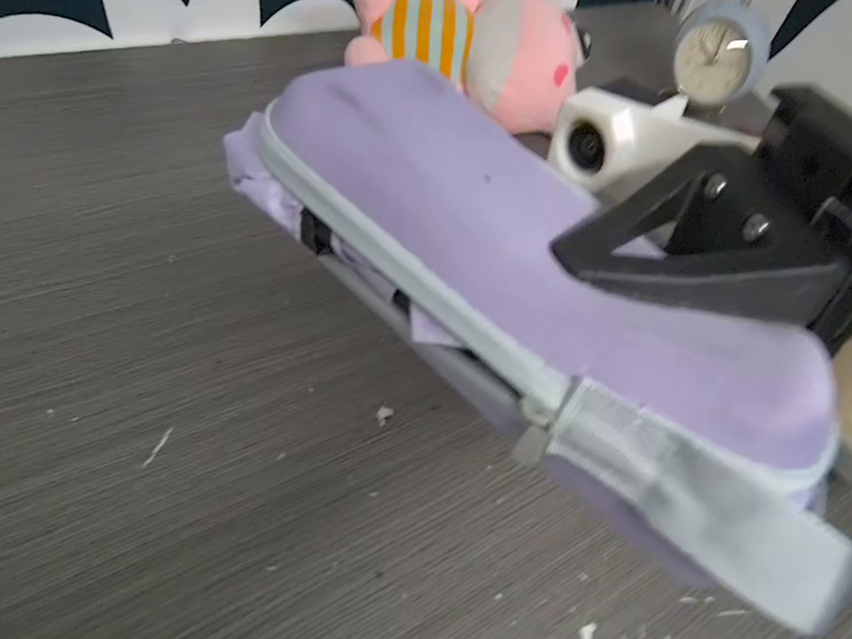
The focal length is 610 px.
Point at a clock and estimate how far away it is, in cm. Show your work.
Position in the image: (723, 35)
Opposite edges: (686, 19), (752, 85)
Size in pixels = √((752 − 686)² + (85 − 19)²) = 93 px
Actual size ≈ 8.4 cm
Distance = focal length × actual size ÷ size in pixels = 610 × 8.4 ÷ 93 = 55.1 cm
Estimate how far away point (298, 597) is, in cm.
28.8
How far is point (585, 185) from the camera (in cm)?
25.8
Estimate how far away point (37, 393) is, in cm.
31.3
